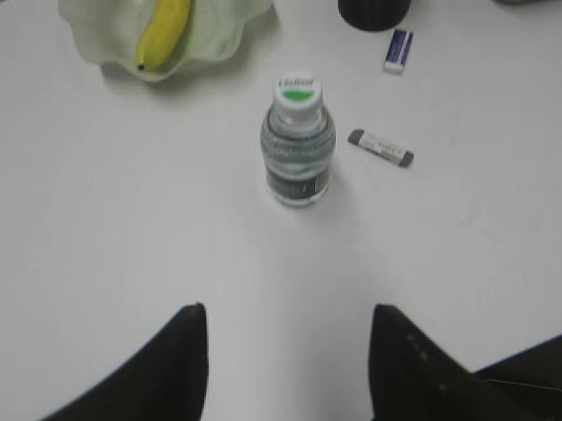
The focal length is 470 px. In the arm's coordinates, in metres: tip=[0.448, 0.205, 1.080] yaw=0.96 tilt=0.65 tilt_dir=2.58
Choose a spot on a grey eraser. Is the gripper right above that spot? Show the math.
Grey eraser: at (381, 147)
Spot straight below the gripper: (295, 348)
Offset right in the picture ≈ 0.084 m
Offset up in the picture ≈ 0.187 m
Picture right, in the arm's axes = (cos(yaw), sin(yaw)) = (cos(0.96), sin(0.96)) = (0.574, 0.819)
Picture up, in the arm's axes = (-sin(yaw), cos(yaw)) = (-0.819, 0.574)
Move = offset right × picture right + offset up × picture up = 0.084 × (0.574, 0.819) + 0.187 × (-0.819, 0.574) = (-0.105, 0.176) m
New position = tip + move = (0.448, 0.205) + (-0.105, 0.176) = (0.343, 0.381) m
Distance to move = √((-0.105)² + 0.176²) = 0.205 m
Lined up (within 0.02 m)? 0.205 ≥ 0.02, so no
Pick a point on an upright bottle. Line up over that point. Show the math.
Upright bottle: at (298, 144)
Spot straight below the gripper: (295, 348)
Offset right in the picture ≈ 0.004 m
Offset up in the picture ≈ 0.136 m
Picture right, in the arm's axes = (cos(yaw), sin(yaw)) = (cos(0.96), sin(0.96)) = (0.574, 0.819)
Picture up, in the arm's axes = (-sin(yaw), cos(yaw)) = (-0.819, 0.574)
Move = offset right × picture right + offset up × picture up = 0.004 × (0.574, 0.819) + 0.136 × (-0.819, 0.574) = (-0.109, 0.081) m
New position = tip + move = (0.448, 0.205) + (-0.109, 0.081) = (0.339, 0.286) m
Distance to move = √((-0.109)² + 0.081²) = 0.136 m
Already lined up (within 0.02 m)? 0.136 ≥ 0.02, so no
